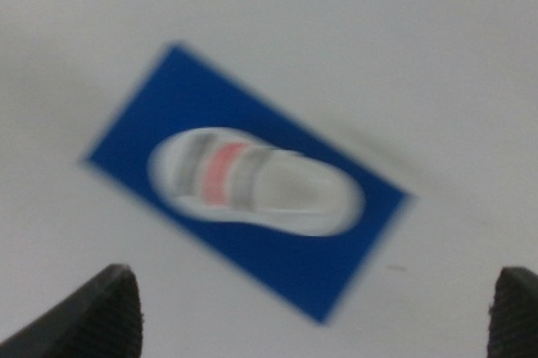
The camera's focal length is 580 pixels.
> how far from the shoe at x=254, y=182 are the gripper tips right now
241 millimetres.
